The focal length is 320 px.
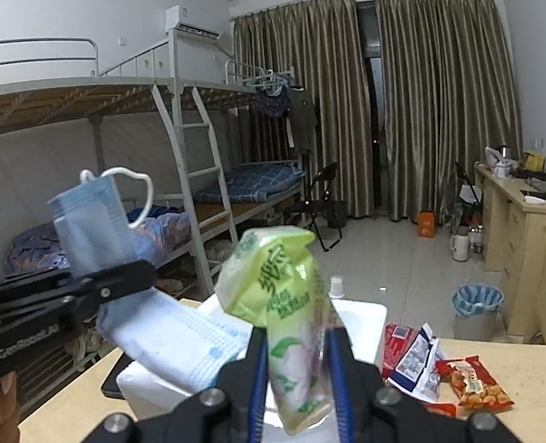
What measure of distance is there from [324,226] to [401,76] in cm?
185.9

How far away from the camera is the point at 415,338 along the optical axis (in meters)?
0.385

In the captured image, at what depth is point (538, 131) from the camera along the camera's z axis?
1981 millimetres

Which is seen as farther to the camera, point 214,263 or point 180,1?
point 180,1

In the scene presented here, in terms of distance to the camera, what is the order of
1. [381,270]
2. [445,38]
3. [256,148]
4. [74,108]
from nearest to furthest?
[74,108] < [381,270] < [445,38] < [256,148]

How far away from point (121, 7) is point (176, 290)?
2.624 meters

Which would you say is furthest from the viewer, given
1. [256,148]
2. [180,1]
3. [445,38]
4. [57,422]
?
[256,148]

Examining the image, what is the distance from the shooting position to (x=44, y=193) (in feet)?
6.239

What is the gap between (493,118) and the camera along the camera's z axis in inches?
103.74

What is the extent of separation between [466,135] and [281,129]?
210.4cm

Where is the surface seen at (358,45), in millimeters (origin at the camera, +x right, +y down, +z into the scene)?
(900, -1978, 3095)

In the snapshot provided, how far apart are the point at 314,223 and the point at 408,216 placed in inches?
43.34

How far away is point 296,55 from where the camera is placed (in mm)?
3413

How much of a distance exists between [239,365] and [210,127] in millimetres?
2033

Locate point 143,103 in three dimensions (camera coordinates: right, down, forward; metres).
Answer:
(-1.000, -0.923, 2.218)

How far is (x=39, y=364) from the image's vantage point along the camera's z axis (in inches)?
51.35

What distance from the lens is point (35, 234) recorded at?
66.41 inches

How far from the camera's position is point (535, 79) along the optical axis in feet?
6.170

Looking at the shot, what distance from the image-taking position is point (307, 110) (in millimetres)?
3363

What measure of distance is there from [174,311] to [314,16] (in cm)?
391.5

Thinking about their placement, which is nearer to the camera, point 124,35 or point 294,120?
point 124,35

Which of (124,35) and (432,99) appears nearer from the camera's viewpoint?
(124,35)

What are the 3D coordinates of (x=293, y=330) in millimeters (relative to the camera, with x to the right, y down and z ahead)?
(6, 33, 94)
